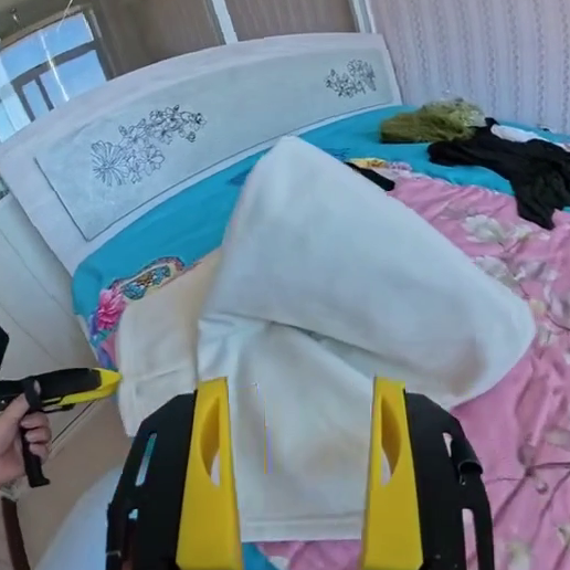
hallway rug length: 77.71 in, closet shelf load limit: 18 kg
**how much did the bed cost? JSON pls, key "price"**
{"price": "can't tell from the photo"}

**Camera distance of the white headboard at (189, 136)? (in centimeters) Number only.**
103.4

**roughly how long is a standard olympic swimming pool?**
An Olympic swimming pool is 50 meters long.

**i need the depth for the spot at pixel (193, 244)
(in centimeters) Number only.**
73.6

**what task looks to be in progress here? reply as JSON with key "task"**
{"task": "handling a piece of white fabric on a bed with handheld grippers, possibly folding it"}

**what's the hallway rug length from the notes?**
77.71 in

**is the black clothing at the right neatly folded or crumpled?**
crumpled

